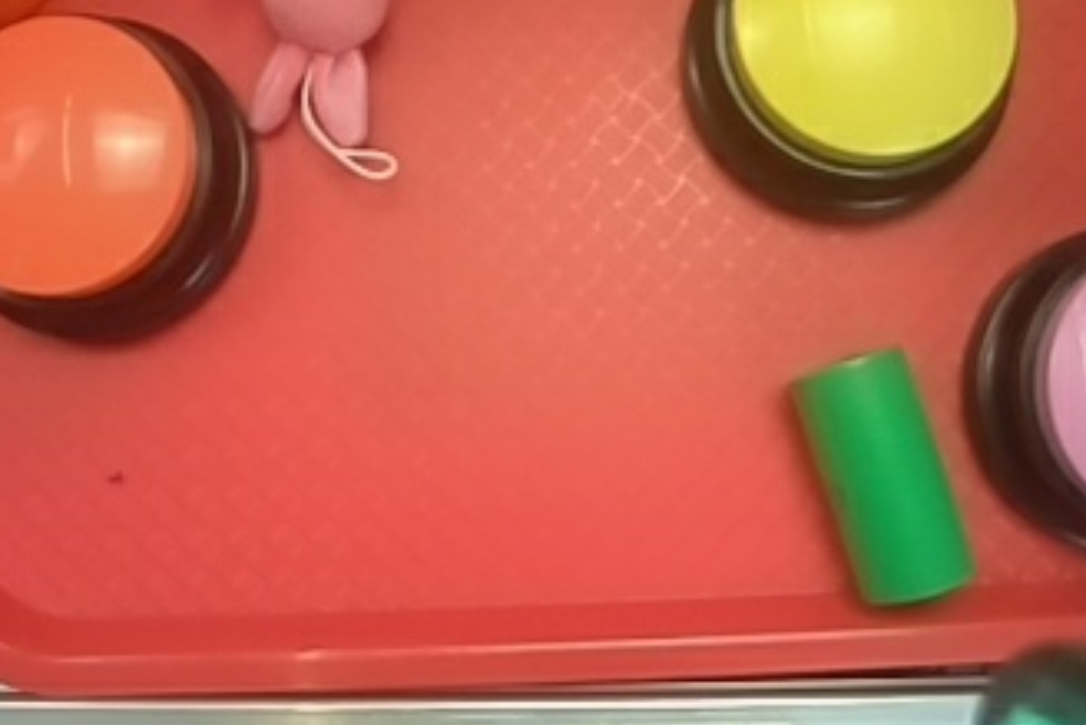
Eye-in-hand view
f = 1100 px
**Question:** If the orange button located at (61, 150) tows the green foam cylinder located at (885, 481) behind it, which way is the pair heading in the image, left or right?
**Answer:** left

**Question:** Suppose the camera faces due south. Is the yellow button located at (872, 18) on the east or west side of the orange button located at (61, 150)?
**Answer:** west

